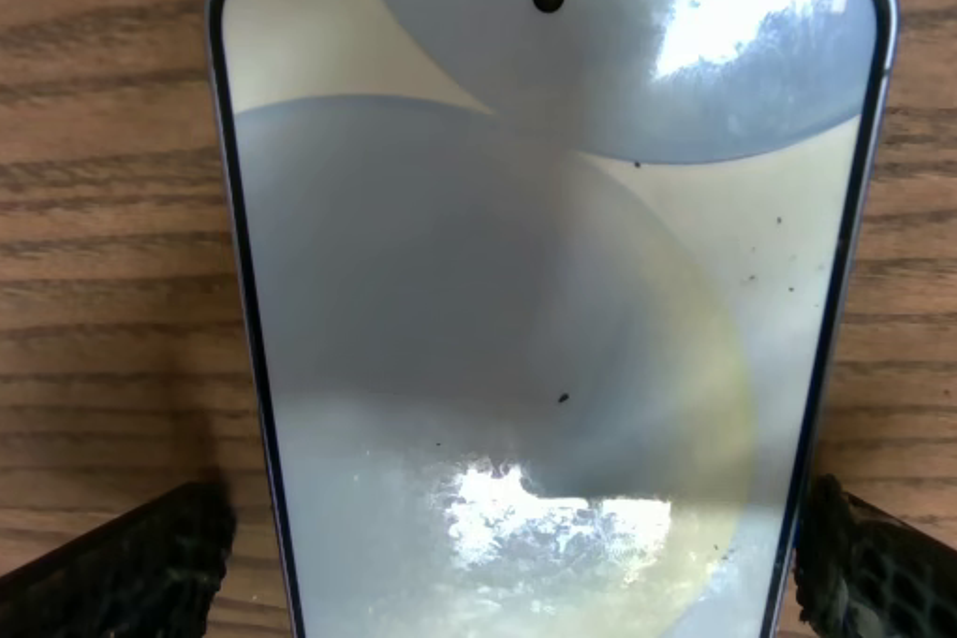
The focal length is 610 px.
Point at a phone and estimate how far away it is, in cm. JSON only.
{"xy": [549, 148], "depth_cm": 7.3}
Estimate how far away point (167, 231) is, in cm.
8.1
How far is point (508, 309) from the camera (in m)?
0.080
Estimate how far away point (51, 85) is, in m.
0.075
